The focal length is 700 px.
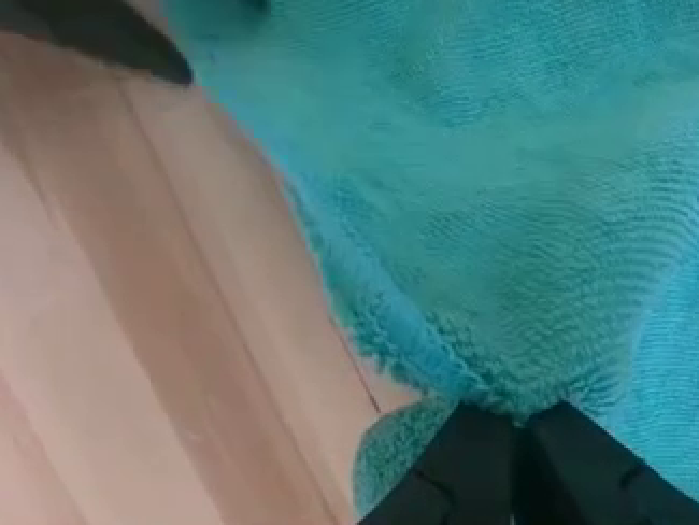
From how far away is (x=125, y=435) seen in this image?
246 mm

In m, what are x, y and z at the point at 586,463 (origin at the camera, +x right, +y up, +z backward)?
(0.025, -0.022, -0.072)

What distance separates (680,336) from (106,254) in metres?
0.186

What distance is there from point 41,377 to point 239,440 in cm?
6.9

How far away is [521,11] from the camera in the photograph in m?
0.204

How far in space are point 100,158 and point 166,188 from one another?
0.022 meters

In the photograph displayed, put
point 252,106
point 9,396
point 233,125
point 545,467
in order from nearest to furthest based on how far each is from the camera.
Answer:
point 545,467
point 252,106
point 233,125
point 9,396

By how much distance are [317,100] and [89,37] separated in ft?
0.202

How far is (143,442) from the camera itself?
246 mm

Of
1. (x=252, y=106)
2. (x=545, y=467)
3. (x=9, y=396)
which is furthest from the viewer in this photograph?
(x=9, y=396)

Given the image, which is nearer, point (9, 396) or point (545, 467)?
point (545, 467)

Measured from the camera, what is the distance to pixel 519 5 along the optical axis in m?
0.204

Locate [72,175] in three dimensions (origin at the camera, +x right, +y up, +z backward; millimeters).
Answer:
(-86, 27, -232)

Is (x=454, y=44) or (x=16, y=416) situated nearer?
(x=454, y=44)

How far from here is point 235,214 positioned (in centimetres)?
23.1

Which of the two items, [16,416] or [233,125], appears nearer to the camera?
[233,125]

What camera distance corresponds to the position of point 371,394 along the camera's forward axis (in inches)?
9.37

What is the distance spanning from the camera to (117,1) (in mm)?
196

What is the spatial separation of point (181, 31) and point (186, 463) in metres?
0.142

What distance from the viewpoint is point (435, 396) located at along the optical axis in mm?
110

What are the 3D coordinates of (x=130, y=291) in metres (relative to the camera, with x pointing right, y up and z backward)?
(-0.071, -0.010, -0.237)

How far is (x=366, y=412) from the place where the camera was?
239 mm

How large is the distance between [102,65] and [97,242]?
0.055 m
